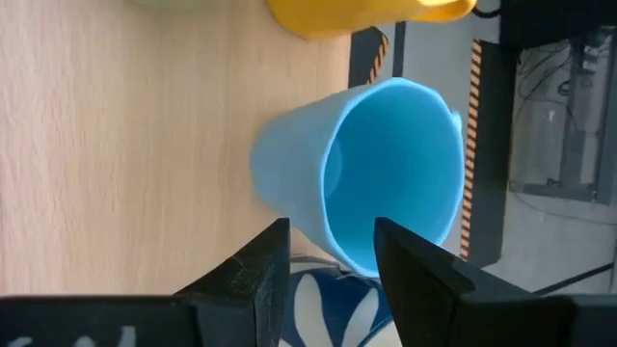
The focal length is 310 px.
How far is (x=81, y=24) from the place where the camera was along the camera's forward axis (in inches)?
5.98

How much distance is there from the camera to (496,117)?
196.5cm

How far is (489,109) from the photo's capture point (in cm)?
191.6

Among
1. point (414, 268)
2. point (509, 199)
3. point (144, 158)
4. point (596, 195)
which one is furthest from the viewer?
point (509, 199)

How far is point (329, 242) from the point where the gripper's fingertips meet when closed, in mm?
28

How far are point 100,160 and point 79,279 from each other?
6.3cm

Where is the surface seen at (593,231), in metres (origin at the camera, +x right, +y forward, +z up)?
(2.213, 2.384, -0.436)

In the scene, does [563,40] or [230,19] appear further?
[563,40]

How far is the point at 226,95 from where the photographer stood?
0.625 feet

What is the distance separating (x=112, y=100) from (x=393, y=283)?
0.528 feet

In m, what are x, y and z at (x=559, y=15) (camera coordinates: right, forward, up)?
(1.409, 1.721, 0.883)

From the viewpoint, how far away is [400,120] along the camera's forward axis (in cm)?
17.2

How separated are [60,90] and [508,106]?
2394 mm

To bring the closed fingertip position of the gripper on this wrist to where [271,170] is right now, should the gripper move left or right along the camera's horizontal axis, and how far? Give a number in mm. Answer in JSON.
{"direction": "left", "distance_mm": 30}

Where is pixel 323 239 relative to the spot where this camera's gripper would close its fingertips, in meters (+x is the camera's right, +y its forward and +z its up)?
(-0.003, 0.028, -0.010)

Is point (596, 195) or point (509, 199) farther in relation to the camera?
point (509, 199)

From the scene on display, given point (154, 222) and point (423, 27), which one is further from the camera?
point (423, 27)

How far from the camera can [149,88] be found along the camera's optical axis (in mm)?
170

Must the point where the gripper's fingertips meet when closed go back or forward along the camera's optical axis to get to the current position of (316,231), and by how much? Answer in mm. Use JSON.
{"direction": "forward", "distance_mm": 31}

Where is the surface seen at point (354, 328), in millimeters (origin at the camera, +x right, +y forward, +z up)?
(21, 136, -67)

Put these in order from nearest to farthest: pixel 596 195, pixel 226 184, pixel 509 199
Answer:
1. pixel 226 184
2. pixel 596 195
3. pixel 509 199

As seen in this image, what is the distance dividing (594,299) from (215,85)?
0.613 ft

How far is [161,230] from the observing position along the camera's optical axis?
180 millimetres

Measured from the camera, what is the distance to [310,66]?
0.217 m

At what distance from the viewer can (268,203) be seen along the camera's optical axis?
7.88 inches

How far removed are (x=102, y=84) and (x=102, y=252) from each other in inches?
3.47

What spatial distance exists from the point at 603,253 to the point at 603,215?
1.412 feet
